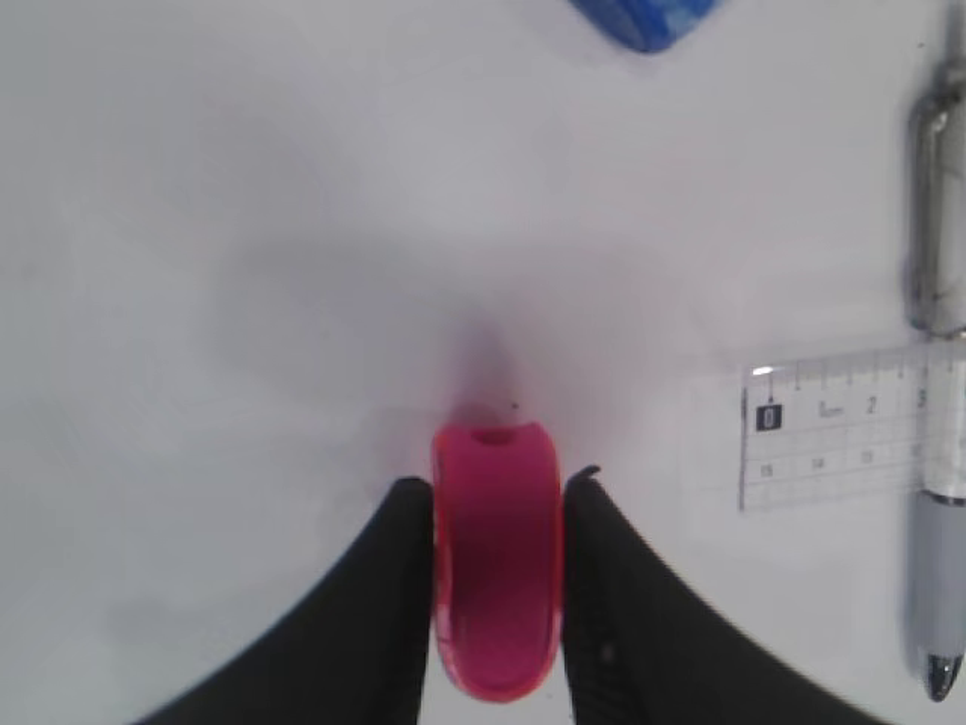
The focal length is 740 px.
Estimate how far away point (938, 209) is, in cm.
13.5
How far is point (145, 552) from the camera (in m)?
0.135
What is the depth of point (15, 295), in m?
0.119
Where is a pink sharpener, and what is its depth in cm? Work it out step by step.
Position in the image: (498, 475)
Endpoints: (436, 563), (561, 562)
Size in the image = sqrt((561 - 436)**2 + (563 - 562)**2) = 125 px
Actual size ~ 1.8 cm
Distance from the camera = focal length * actual size / size in the image = 740 * 1.8 / 125 = 10.7 cm
